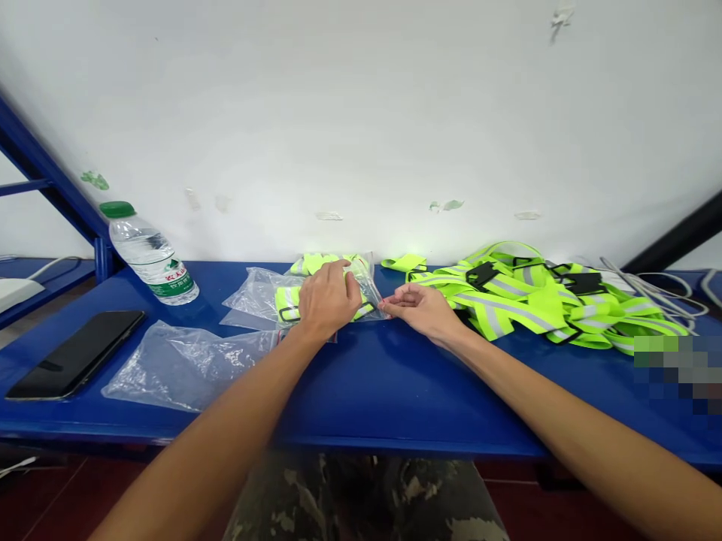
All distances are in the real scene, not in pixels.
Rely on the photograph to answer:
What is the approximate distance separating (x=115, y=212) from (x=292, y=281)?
254 mm

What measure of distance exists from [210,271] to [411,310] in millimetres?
484

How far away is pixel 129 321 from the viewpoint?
33.4 cm

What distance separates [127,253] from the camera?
282 mm

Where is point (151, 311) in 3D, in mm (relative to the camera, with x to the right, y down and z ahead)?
(-376, 98, 374)

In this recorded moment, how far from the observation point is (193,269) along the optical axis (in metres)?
0.517

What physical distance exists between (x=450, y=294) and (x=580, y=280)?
0.225 meters

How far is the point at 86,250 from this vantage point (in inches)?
18.51

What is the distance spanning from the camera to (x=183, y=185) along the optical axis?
39.3 cm

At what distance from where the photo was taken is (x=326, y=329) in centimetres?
29.7

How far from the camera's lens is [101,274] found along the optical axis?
43.8cm

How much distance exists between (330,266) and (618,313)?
1.313 feet

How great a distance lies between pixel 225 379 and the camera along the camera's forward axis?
26.7 cm

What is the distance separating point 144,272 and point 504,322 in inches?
20.33

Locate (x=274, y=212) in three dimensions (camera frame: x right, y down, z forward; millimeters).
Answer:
(-170, -149, 439)

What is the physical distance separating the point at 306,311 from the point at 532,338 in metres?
0.351

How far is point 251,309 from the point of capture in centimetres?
36.6

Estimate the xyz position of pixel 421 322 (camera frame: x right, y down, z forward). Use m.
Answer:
(0.072, 0.086, 0.306)
